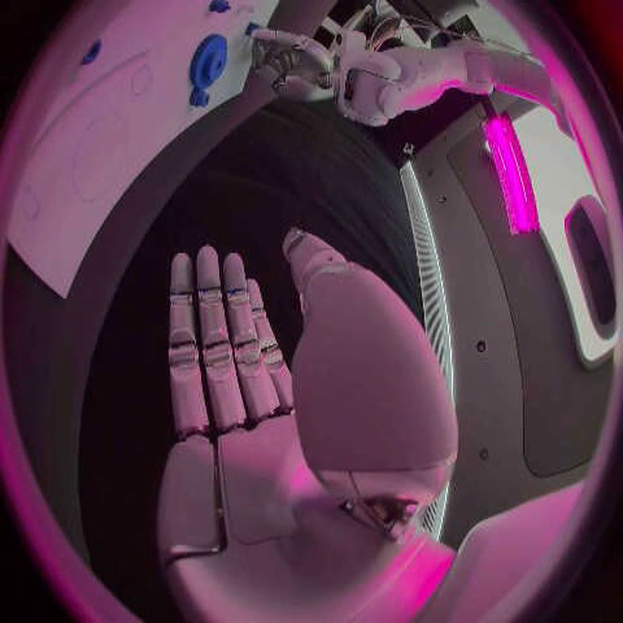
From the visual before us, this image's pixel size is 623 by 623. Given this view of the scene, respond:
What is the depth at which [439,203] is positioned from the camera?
1.551 meters

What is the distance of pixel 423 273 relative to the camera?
4.721ft

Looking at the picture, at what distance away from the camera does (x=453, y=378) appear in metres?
1.133

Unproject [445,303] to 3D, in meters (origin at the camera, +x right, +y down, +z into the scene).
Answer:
(1.324, -0.063, 1.353)

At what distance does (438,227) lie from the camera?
1.538 m

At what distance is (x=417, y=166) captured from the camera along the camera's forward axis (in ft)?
6.305

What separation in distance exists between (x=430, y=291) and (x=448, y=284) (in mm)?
227

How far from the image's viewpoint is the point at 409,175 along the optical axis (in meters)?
2.001

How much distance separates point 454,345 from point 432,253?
2.633ft

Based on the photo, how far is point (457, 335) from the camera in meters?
1.185

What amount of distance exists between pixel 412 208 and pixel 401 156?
3.380 feet

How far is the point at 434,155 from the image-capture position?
5.410ft

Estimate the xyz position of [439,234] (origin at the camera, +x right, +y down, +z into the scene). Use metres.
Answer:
(1.451, -0.675, 1.517)

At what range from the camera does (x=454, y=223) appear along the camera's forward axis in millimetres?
1351

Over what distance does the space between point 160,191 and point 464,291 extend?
6.305 ft

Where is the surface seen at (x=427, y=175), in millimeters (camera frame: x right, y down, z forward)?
(1625, -1456, 1744)
